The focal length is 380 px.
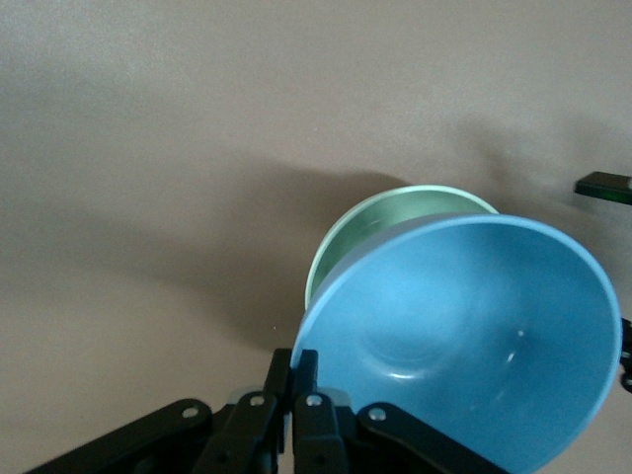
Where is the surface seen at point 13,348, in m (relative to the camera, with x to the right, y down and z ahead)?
(-0.213, 0.074, 0.264)

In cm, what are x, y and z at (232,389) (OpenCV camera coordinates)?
(-6.6, 11.3, 29.1)

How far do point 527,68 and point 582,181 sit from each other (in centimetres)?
8.8

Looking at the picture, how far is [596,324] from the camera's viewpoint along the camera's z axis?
0.14m

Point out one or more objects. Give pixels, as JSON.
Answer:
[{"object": "sage green bowl", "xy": [368, 225]}]

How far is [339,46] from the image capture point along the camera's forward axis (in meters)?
0.23

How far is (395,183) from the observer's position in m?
0.26

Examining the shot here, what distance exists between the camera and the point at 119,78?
0.23m

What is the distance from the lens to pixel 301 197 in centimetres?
25.6

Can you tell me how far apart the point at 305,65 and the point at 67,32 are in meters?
0.14

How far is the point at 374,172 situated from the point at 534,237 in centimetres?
12.7

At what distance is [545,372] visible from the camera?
0.545 feet

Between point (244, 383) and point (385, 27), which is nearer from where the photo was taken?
point (385, 27)

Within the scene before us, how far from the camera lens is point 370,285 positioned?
0.18 meters

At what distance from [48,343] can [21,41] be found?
19.2 cm

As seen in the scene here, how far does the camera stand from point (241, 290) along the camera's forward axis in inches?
10.62

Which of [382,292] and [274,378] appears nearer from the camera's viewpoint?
[274,378]

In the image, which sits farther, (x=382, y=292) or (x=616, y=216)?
(x=616, y=216)
